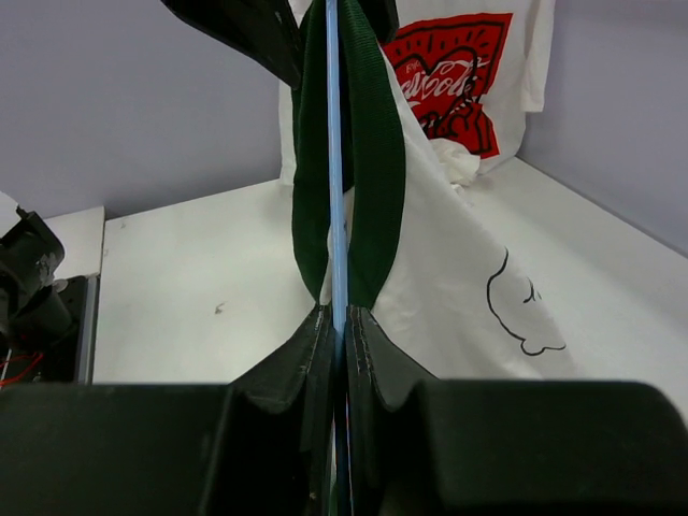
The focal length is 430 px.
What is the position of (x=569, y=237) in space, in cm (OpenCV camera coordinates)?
(31.3, -2.6, 57.4)

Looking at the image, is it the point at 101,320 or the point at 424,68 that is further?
the point at 424,68

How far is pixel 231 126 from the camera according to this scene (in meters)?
0.710

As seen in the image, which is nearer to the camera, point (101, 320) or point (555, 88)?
point (101, 320)

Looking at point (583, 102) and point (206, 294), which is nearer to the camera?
point (206, 294)

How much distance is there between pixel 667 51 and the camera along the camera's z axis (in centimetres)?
51.9

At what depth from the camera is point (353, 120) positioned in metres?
0.170

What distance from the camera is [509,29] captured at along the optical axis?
2.118ft

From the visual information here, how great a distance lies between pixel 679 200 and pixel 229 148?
672 millimetres

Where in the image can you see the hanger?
[333,162]

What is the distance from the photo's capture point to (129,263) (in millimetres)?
584

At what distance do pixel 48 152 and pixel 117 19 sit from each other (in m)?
0.222

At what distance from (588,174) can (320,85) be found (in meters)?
0.642

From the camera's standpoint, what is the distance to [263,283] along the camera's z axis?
0.538m

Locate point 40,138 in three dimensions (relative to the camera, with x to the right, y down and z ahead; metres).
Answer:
(-0.443, -0.174, 0.617)

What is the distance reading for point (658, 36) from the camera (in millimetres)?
522

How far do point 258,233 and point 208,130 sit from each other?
215mm

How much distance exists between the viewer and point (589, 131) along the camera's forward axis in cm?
64.7
